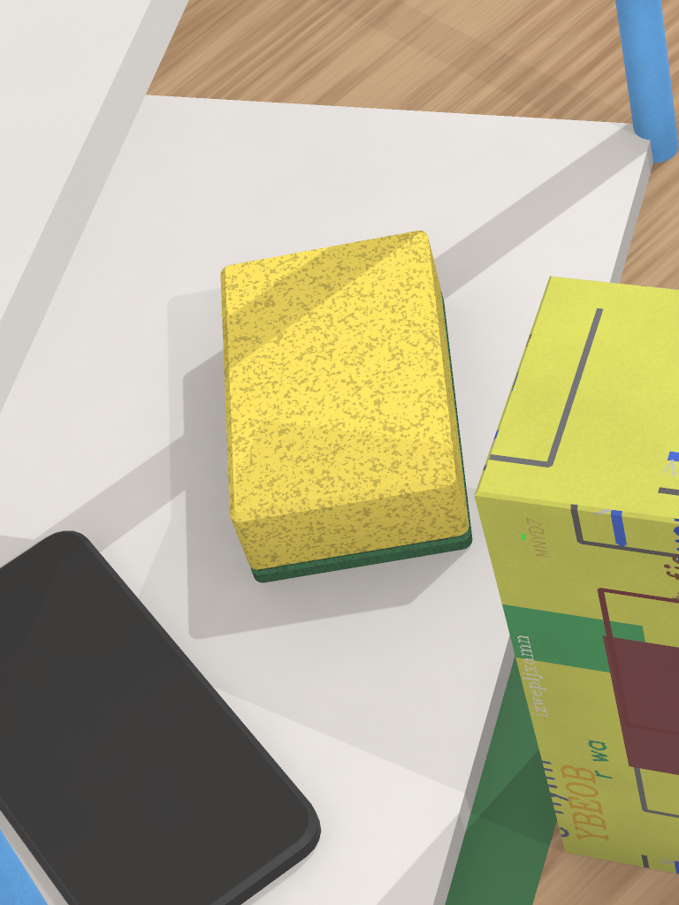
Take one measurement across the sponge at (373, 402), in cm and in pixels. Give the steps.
True size ≈ 7.0 cm
Edges: (226, 420), (455, 393)
Size in pixels = √((455 − 226)² + (420 − 393)²) = 231 px
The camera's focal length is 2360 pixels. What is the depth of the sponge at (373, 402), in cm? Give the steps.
Depth = focal length × true size / size in pixels = 2360 × 7.0 / 231 = 71.5 cm
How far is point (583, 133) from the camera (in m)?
0.80
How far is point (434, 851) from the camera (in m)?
0.64
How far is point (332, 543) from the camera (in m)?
0.70
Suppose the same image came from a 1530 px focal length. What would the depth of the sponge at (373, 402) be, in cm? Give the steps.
Depth = focal length × true size / size in pixels = 1530 × 7.0 / 231 = 46.4 cm
